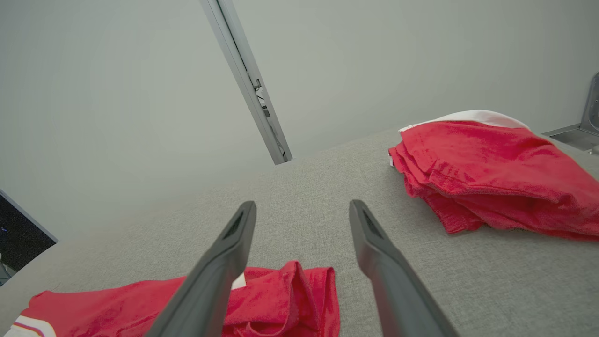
the surface at x=114, y=252 z-depth (cm) ... 36.7
depth offset the surface at x=96, y=47 relative to the surface at x=359, y=143 (cm) ... 16.1
estimated depth of the surface at x=483, y=146 (cm) ... 22.3
camera proximity the surface at x=550, y=311 vs the surface at x=452, y=152 ... surface at x=550, y=311
depth at the surface at x=233, y=51 (cm) ... 61.1
